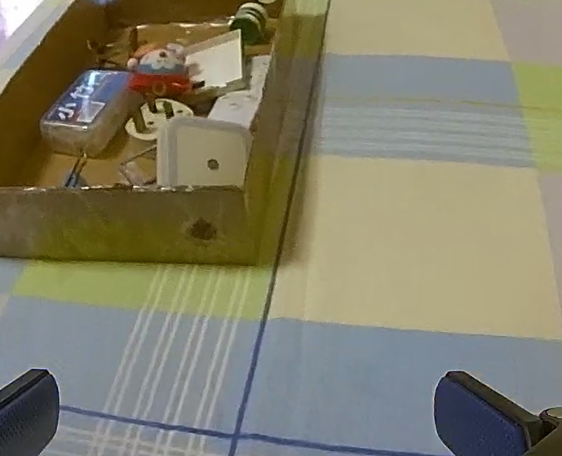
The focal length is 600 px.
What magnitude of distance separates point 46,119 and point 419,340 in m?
0.34

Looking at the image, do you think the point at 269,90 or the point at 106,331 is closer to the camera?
the point at 106,331

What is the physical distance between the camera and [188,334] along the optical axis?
34.7 centimetres

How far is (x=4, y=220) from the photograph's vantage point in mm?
378

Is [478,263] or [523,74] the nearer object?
[478,263]

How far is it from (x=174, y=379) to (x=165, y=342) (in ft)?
0.09

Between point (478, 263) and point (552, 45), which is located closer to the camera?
point (478, 263)

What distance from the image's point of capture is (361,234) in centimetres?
38.5

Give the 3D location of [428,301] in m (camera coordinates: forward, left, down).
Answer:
(0.342, -0.085, 0.042)

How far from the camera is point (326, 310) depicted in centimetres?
34.7

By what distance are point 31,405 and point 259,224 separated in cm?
28.8

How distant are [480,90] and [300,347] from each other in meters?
0.28

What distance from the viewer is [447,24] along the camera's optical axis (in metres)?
0.56

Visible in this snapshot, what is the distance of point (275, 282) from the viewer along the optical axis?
0.37 metres

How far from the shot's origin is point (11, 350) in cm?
34.8

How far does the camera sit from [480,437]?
0.343ft

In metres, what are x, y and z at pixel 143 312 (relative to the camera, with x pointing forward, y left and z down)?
(0.362, 0.083, 0.051)
